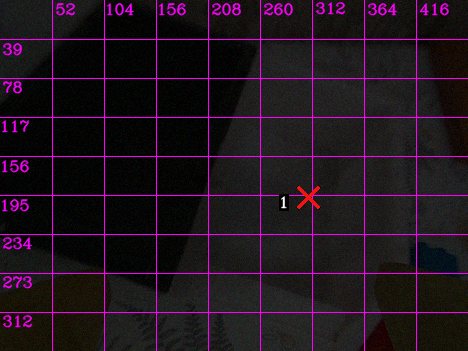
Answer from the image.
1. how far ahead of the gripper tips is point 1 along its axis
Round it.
0.15 m.
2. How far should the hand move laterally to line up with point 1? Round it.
0.06 m right.
